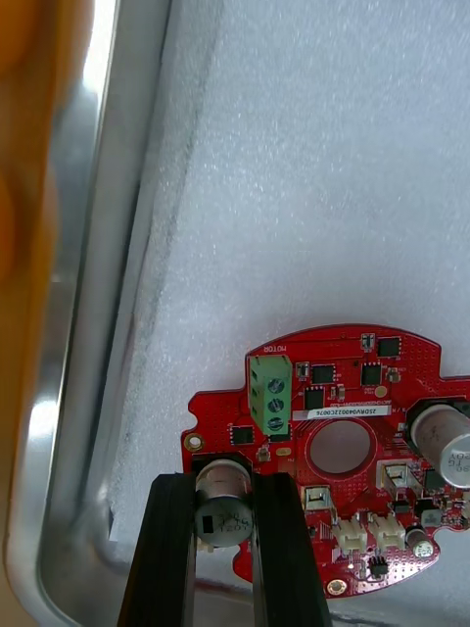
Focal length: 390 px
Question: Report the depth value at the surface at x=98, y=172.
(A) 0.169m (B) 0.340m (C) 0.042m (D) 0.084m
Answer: (D)

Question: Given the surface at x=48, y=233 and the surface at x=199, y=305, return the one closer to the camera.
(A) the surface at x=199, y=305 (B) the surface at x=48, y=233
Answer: (B)

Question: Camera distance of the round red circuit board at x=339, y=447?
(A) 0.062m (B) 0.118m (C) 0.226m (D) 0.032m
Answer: (B)

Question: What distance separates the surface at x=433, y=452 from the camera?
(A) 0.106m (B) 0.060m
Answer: (A)

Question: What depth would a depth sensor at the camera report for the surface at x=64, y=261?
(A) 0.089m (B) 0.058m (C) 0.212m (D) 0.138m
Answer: (A)

